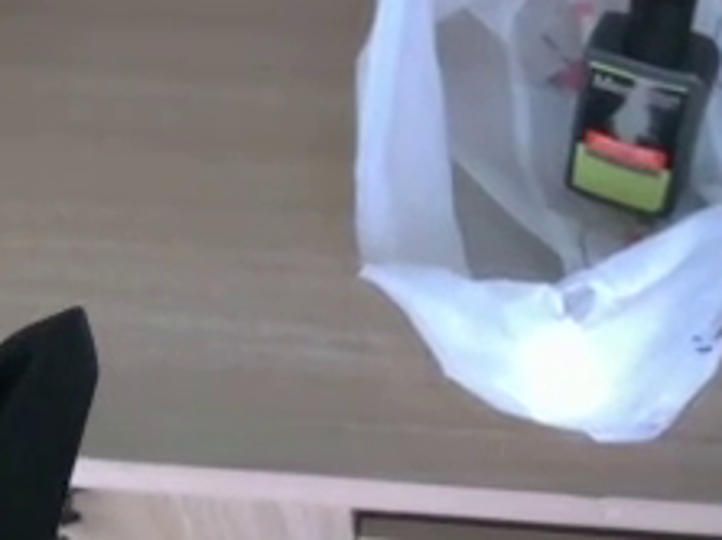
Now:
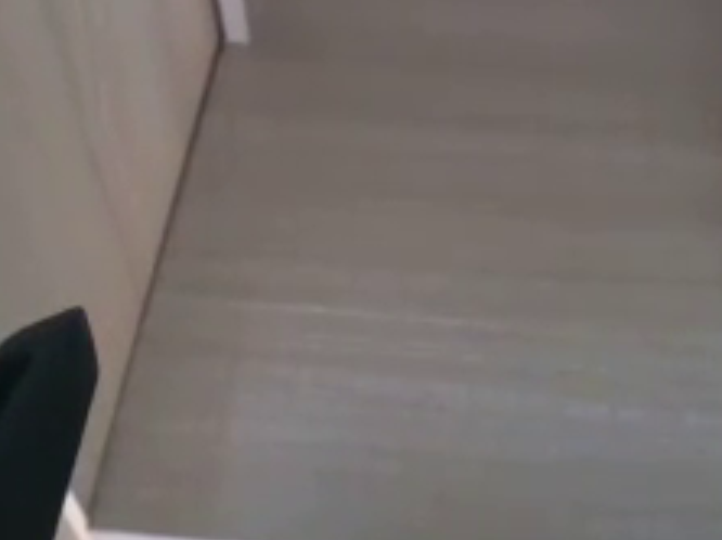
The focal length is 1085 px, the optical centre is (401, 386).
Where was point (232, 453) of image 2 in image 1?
out of view
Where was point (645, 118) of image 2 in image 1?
[297, 61]
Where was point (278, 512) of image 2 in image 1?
out of view
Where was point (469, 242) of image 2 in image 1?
[101, 173]
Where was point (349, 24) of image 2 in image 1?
out of view
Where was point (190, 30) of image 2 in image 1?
out of view
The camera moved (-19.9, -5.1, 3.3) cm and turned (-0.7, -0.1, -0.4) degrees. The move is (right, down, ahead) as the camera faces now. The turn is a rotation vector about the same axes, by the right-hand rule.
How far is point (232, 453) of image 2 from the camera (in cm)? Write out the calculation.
Same point in image 1: out of view, so can't triangulate
Depth ≈ 49.0 cm
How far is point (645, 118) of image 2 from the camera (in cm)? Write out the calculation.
Same point in image 1: (297, 61)
Lens distortion: small
Without the rotation = (297, 61) rotated by (0.7, 0.1, 0.4) degrees = (301, 46)
Parallax in x = 301 - 645 = -344 px
Pixels from centre = 301 - 401 = -100 px
Depth = (focal length · move right - pixels from centre · move ahead) / parallax = (1085 · (-19.9) - (-100) · 3.3) / (-344) = (-21591.5 - (-330)) / (-344) = -21261.5 / (-344) = 61.8 cm
